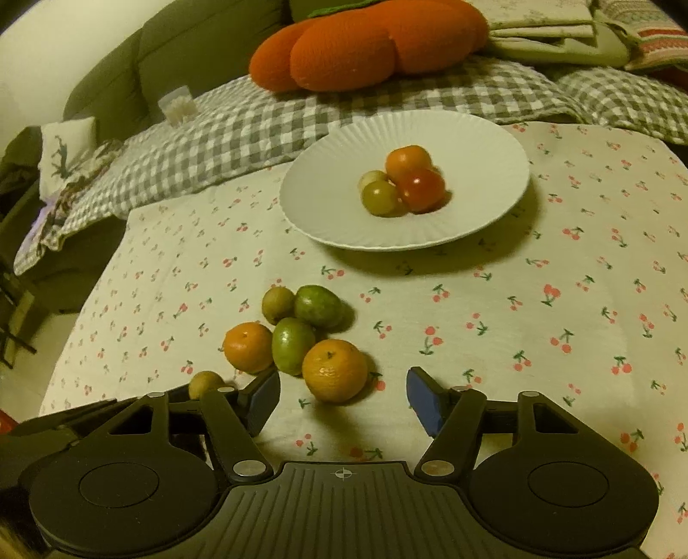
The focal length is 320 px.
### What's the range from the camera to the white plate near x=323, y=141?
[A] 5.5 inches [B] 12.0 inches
[B] 12.0 inches

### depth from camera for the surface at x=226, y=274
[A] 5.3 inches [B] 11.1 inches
[B] 11.1 inches

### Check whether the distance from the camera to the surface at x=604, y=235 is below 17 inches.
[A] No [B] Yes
[B] Yes

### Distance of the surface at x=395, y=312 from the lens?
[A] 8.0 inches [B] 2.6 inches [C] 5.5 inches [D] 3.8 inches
[A] 8.0 inches

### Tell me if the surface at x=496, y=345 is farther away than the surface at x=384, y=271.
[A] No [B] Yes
[A] No

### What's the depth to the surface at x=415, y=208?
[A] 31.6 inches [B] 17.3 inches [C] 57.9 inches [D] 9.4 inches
[D] 9.4 inches

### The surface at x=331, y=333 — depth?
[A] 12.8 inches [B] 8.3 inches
[B] 8.3 inches

